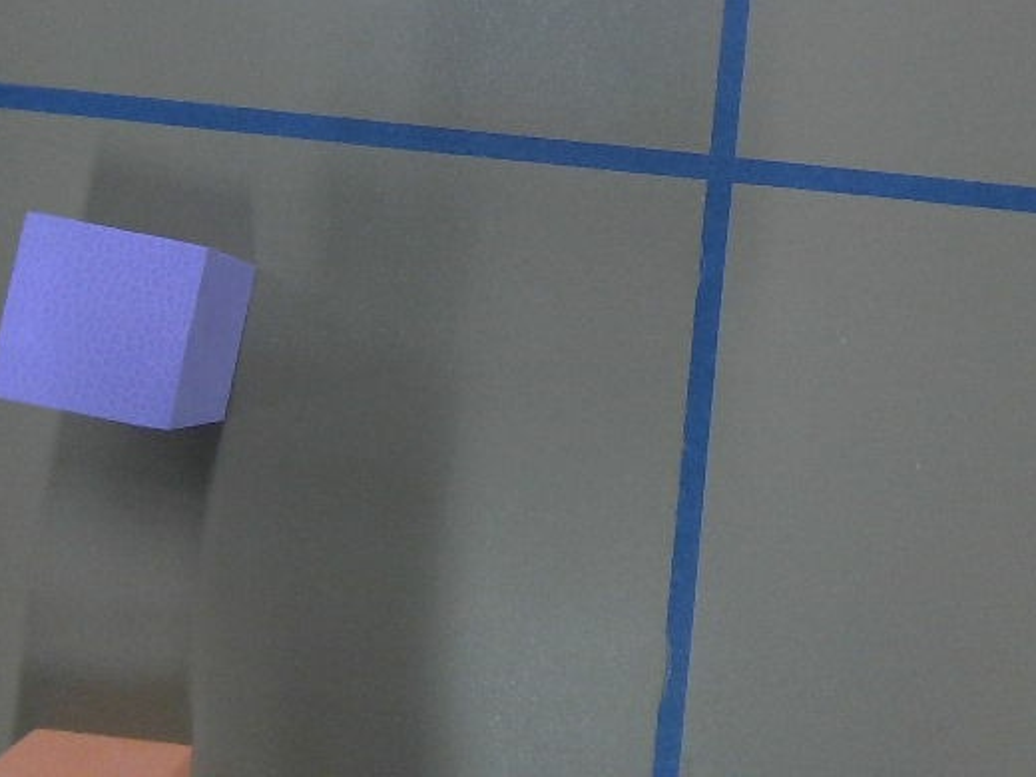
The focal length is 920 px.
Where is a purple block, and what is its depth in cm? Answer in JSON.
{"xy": [124, 323], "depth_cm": 29.4}
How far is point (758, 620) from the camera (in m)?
0.35
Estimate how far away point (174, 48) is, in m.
0.36
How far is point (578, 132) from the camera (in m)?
0.36
